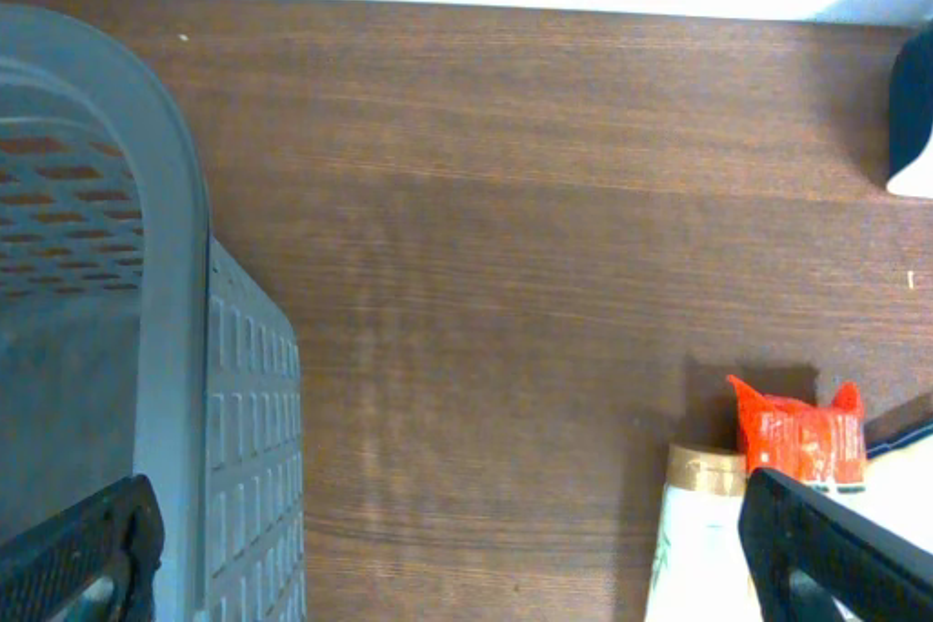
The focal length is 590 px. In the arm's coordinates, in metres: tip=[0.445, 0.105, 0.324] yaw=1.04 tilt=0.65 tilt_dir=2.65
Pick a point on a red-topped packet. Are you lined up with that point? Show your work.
Red-topped packet: at (802, 439)
Spot straight below the gripper: (464, 433)
Offset right in the picture: about 0.216 m
Offset up in the picture: about 0.000 m
Picture right, in the arm's axes = (cos(yaw), sin(yaw)) = (cos(1.04), sin(1.04)) = (0.506, 0.862)
Picture up, in the arm's axes = (-sin(yaw), cos(yaw)) = (-0.862, 0.506)
Move = offset right * picture right + offset up * picture up = 0.216 * (0.506, 0.862) + 0.000 * (-0.862, 0.506) = (0.109, 0.186) m
Goal = tip + move = (0.445, 0.105) + (0.109, 0.186) = (0.554, 0.291) m
Length of the move = sqrt(0.109^2 + 0.186^2) = 0.216 m
Lined up (within 0.02 m)? 0.216 >= 0.02, so no
